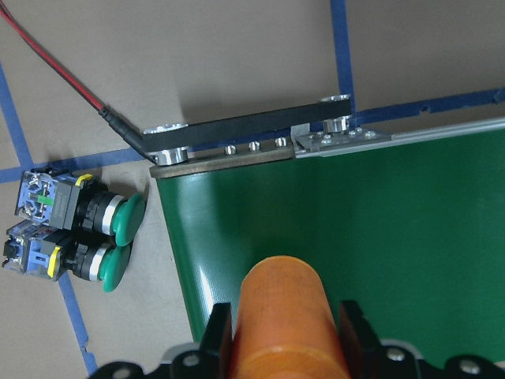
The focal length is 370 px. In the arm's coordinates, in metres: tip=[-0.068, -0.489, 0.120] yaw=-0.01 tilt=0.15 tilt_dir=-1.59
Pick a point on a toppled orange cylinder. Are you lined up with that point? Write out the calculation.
Toppled orange cylinder: pixel (286, 339)
Going straight down, the gripper lands at: (270, 222)
Gap right in the picture ≈ -0.002 m
Gap up in the picture ≈ 0.018 m, ignoring height (the point only appears below the landing spot because of the viewpoint)
Picture right, in the arm's axes = (cos(yaw), sin(yaw)) = (cos(-0.01), sin(-0.01)) = (1.000, -0.010)
Picture up, in the arm's axes = (-sin(yaw), cos(yaw)) = (0.010, 1.000)
Move = gap right × picture right + gap up × picture up = -0.002 × (1.000, -0.010) + 0.018 × (0.010, 1.000) = (-0.002, 0.018) m
Goal = tip + move = (-0.068, -0.489) + (-0.002, 0.018) = (-0.070, -0.471) m
Distance to move = √((-0.002)² + 0.018²) = 0.018 m
Lined up (within 0.02 m)? 0.018 < 0.02, so yes
